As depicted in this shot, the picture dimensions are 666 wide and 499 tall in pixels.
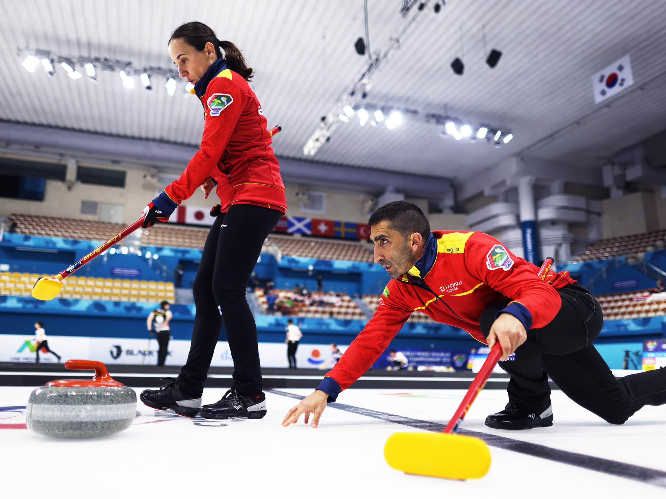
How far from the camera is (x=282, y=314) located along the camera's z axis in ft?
39.9

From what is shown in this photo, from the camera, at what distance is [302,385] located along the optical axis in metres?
3.40

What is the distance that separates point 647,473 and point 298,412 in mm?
869

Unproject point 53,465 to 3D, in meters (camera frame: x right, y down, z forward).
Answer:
(-0.47, 0.37, 0.75)

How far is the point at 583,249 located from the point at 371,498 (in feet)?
55.2

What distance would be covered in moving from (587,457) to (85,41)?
10684mm

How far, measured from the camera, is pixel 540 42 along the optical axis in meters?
9.14

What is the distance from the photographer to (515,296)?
4.22 feet

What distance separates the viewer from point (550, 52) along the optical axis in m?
9.42

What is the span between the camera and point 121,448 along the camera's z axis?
940 mm

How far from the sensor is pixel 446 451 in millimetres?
782

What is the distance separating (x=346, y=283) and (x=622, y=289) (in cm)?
820

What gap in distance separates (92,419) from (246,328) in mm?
759

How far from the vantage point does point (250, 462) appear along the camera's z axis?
852mm

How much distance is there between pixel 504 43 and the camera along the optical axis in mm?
9151

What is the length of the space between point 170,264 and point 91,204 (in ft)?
11.6

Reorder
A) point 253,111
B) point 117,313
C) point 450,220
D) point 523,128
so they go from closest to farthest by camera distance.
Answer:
point 253,111 < point 117,313 < point 523,128 < point 450,220

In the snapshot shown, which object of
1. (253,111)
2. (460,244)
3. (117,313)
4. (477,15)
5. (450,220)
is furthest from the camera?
(450,220)

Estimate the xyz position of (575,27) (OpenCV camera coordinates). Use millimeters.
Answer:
(4430, -4084, 8711)

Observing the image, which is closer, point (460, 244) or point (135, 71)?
point (460, 244)

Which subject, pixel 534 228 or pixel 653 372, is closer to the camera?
pixel 653 372

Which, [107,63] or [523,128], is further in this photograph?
[523,128]

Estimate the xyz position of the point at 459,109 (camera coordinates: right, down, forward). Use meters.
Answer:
(3.10, -3.46, 11.53)
